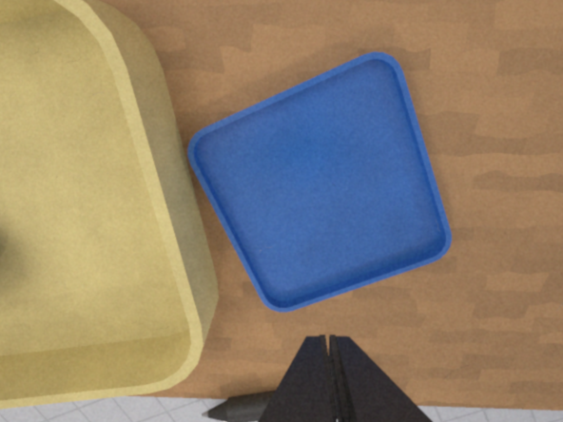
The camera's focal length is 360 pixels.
Measured from the camera, the closer of the spot at (223, 345) and the tray at (325, 184) is the tray at (325, 184).
The distance between the lens and the spot at (268, 291) is 0.218 m.
Looking through the camera, the spot at (558, 421) is about 0.253 m away.
The range from the camera to the spot at (243, 280) is 0.220 m.
